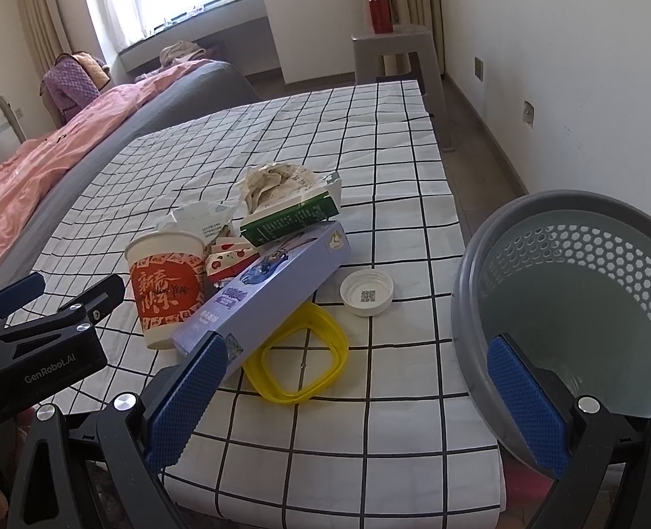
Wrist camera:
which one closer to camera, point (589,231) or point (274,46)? Point (589,231).
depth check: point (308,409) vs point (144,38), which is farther Point (144,38).
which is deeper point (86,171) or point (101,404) Point (86,171).
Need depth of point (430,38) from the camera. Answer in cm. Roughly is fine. 85 centimeters.
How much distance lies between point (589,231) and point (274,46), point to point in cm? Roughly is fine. 252 centimeters.
